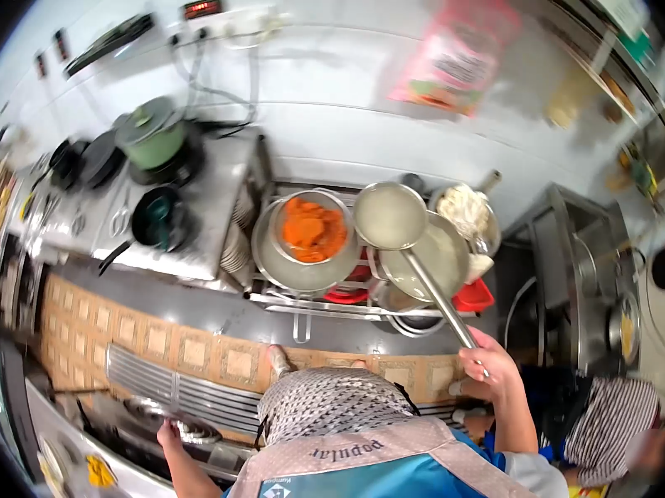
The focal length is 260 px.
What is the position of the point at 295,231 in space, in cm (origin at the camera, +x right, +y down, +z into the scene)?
(-12.2, -5.7, 84.1)

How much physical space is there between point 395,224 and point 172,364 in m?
1.509

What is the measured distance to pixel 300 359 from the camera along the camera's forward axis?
1329mm

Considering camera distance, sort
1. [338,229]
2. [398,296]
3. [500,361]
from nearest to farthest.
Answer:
[500,361] < [338,229] < [398,296]

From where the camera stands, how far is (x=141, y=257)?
675 mm

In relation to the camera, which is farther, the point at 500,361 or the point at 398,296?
the point at 398,296

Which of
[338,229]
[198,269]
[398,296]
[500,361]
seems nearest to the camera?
[500,361]

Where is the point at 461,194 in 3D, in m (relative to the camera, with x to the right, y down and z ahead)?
(0.580, -0.245, 1.033)

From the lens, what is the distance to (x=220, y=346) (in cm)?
130.0

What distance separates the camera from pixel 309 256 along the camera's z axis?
84.3 cm

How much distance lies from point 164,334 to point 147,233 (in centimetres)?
94.6

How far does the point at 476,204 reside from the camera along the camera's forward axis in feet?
3.290

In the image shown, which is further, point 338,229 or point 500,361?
point 338,229

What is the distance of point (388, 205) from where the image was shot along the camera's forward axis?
51.1 cm

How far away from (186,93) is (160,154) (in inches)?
9.54

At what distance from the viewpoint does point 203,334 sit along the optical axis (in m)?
1.327

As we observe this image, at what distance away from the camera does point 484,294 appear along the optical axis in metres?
0.945

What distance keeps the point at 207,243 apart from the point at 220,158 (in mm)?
340

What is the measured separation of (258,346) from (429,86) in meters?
1.416

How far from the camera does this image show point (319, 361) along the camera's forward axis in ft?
4.359

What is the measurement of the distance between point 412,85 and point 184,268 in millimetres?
832

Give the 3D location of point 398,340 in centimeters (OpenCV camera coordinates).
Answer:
(39.1, 54.7, 142.4)
